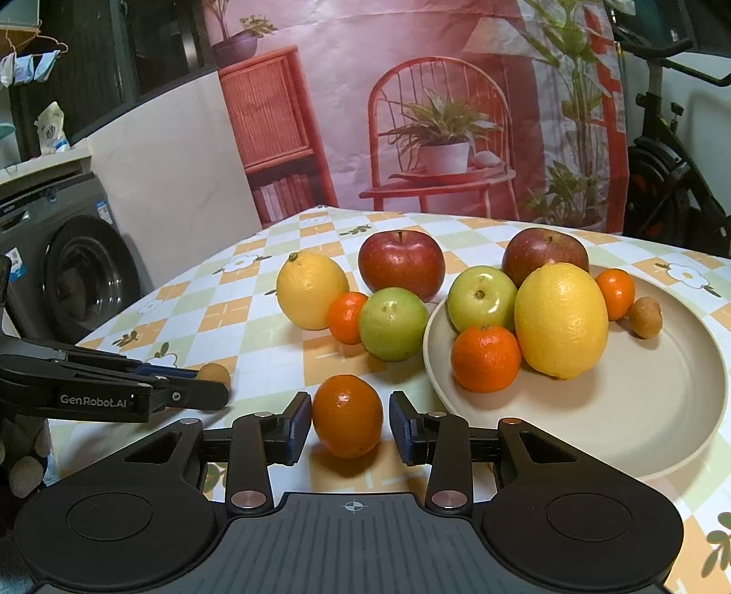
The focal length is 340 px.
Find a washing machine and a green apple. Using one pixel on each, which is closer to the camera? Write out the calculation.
Washing machine: at (68, 273), depth ≈ 85.6 cm
Green apple: at (392, 322), depth ≈ 19.4 cm
Depths: 19.4 < 85.6
Answer: green apple
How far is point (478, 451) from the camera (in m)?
0.089
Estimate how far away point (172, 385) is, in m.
0.173
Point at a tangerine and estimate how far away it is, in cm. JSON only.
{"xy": [347, 415], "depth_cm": 13.8}
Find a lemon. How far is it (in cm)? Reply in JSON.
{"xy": [562, 320], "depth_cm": 14.1}
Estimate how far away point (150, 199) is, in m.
1.062
